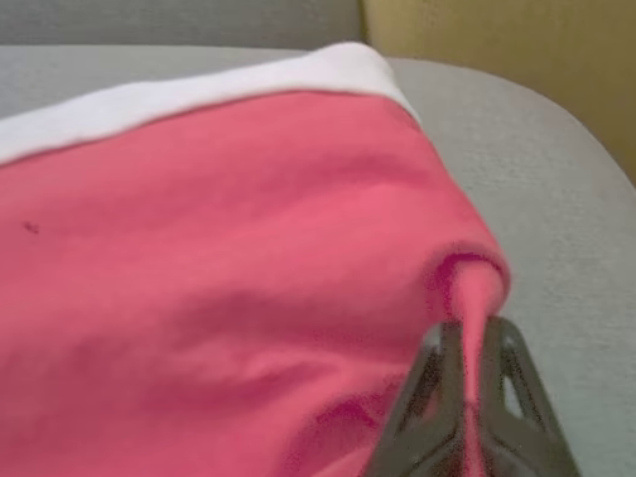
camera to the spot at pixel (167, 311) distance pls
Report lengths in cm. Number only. 18.1
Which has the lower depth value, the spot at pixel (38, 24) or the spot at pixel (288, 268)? spot at pixel (288, 268)
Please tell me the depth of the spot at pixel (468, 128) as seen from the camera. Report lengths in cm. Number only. 29.0
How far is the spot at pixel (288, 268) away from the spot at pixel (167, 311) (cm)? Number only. 3.4
